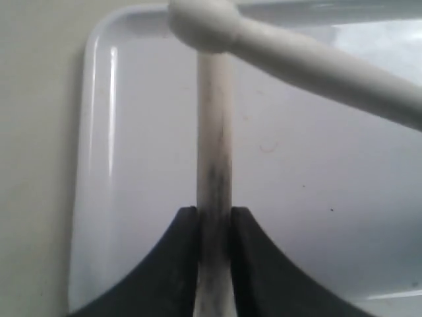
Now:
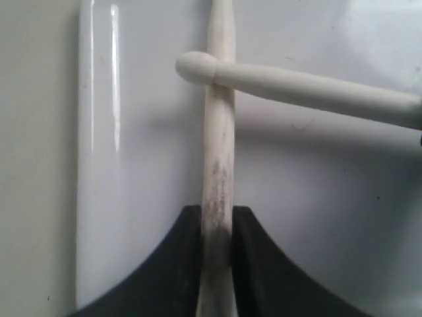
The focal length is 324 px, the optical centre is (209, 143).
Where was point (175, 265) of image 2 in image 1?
on the gripper
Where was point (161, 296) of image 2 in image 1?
on the gripper
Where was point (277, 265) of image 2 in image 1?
on the gripper
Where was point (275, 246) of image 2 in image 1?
on the gripper
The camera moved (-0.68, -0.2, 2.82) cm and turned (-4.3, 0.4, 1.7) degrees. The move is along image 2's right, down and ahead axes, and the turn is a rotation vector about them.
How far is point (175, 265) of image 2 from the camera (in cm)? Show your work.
Match in image 1: it moves with the camera, so can't triangulate
Estimated depth ≈ 7.9 cm
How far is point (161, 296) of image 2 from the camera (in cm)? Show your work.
Match in image 1: it moves with the camera, so can't triangulate
Estimated depth ≈ 6.6 cm
